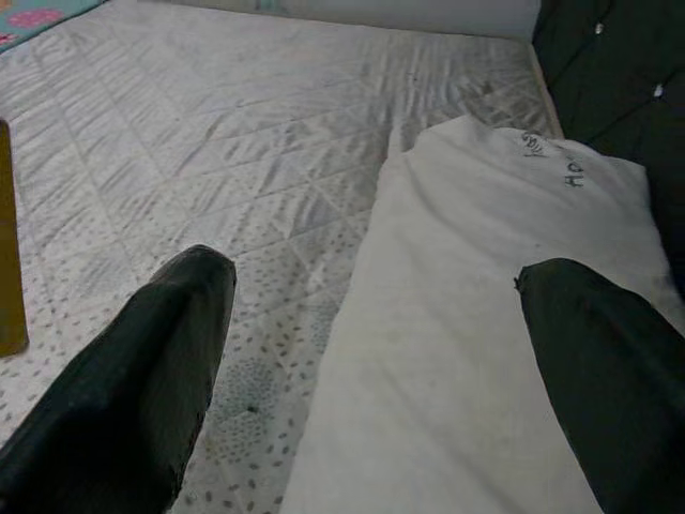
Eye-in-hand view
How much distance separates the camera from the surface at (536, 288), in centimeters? 9.6 cm
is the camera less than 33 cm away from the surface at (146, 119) no
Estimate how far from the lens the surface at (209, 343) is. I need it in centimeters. 8.3 cm
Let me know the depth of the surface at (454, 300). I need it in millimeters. 345 mm
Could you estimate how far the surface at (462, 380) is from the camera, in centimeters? 29.6 cm
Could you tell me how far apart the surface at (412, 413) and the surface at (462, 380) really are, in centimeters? 4.1 cm
